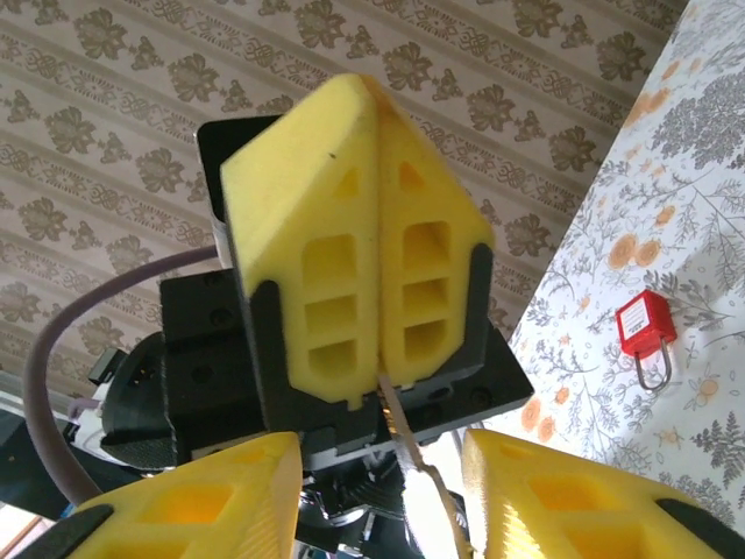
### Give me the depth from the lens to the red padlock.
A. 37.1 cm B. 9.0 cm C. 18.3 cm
A. 37.1 cm

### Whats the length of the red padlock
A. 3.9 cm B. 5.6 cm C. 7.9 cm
C. 7.9 cm

